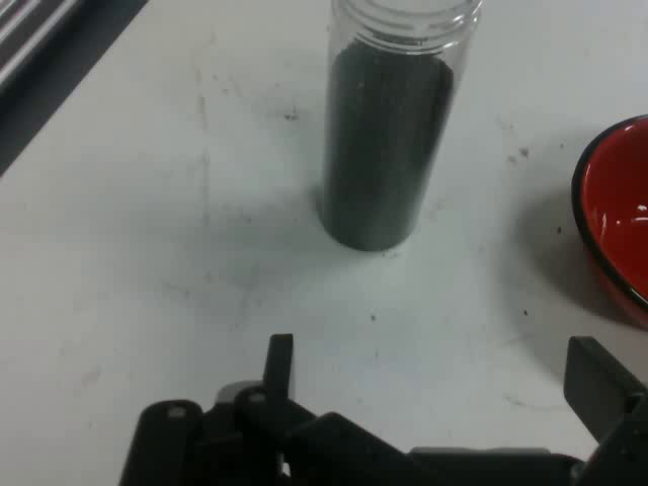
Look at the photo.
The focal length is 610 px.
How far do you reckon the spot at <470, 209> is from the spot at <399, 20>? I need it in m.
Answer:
Roughly 0.186 metres in a straight line.
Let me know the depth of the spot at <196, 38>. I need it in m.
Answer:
Estimated at 0.478 metres.
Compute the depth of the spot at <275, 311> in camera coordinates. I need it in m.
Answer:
Close to 0.364 metres.
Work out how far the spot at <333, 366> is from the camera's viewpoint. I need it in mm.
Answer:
That's 348 millimetres.
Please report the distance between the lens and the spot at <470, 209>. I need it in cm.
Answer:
Approximately 40.7 centimetres.
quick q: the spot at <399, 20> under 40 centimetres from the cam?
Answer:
yes
